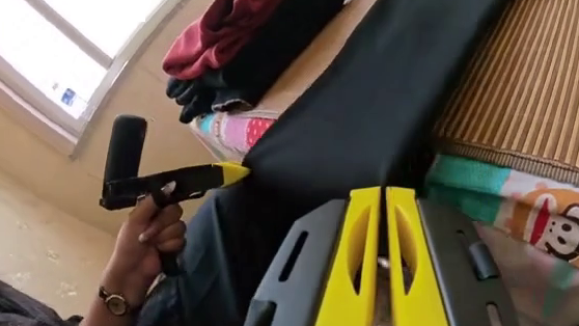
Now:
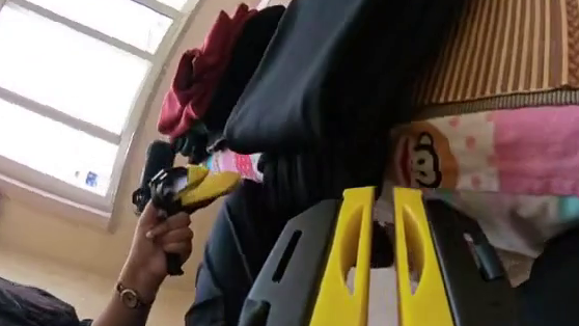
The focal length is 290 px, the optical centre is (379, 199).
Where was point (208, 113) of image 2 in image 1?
[230, 64]
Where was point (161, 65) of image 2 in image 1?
[179, 0]
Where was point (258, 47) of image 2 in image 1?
[309, 12]
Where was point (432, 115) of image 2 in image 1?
out of view
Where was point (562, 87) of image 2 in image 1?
out of view
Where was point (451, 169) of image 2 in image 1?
out of view
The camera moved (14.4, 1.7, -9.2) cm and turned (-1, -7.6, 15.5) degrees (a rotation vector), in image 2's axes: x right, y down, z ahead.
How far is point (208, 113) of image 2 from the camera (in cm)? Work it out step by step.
In image 1: (230, 64)
Lens distortion: too large to triangulate
Estimated depth ~ 72.2 cm
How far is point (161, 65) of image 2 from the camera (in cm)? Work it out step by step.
In image 1: (179, 0)
Lens distortion: too large to triangulate
Estimated depth ~ 149.9 cm
